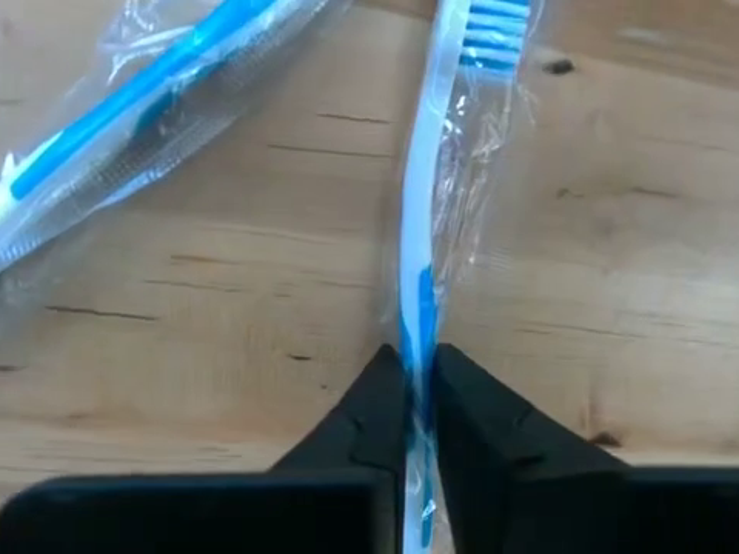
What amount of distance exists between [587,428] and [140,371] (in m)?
0.10

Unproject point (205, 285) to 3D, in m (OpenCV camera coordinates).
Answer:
(-0.030, 0.002, 0.091)

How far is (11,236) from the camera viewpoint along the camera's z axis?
82 mm

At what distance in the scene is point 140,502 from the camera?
0.115ft

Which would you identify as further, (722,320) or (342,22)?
(722,320)

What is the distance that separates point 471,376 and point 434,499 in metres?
0.03

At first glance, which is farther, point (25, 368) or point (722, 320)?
point (722, 320)

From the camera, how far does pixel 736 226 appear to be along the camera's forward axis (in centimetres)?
11.0

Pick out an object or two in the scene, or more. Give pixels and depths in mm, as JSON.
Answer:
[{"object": "blue-and-white toothbrush", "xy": [419, 262], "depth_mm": 92}]

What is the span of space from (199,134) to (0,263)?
3.9 centimetres

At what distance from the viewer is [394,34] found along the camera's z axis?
3.40 inches

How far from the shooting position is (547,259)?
0.337 feet

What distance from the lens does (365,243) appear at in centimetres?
9.5

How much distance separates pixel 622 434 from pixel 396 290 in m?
0.07

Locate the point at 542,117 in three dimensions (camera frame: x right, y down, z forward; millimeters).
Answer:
(33, -31, 95)

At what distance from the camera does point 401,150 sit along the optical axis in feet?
0.30

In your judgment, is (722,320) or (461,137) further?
(722,320)

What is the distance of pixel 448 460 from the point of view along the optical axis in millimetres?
82
